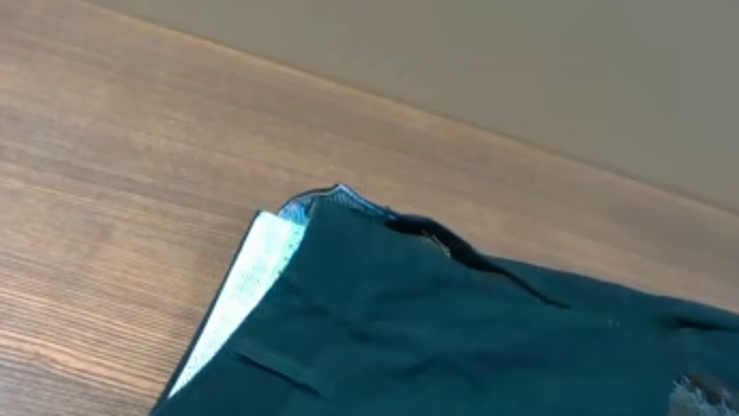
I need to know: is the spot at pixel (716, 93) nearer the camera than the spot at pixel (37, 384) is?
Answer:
no
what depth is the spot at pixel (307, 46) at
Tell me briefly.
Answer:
Around 23.2 in.
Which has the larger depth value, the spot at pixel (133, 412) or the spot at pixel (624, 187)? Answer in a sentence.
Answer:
That's the spot at pixel (624, 187).
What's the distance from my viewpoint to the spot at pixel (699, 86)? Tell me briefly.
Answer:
Roughly 23.8 in from the viewpoint.
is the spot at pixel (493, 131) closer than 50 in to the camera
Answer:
yes
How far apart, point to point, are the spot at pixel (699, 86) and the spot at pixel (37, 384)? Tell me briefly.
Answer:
Around 22.0 in.
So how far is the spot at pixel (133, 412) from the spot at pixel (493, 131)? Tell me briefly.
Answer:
Roughly 17.4 in in a straight line.
